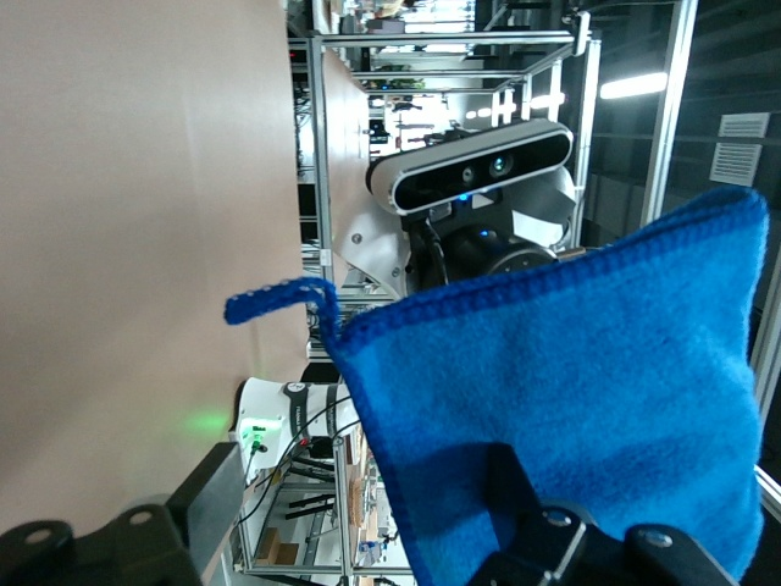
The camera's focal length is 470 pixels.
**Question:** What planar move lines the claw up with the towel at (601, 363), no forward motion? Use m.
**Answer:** Right: 0.073 metres and up: 0.044 metres

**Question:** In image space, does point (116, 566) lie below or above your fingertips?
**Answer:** Below

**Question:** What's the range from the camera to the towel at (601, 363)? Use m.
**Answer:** Approx. 0.143 metres

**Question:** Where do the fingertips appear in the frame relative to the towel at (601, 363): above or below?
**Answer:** Below

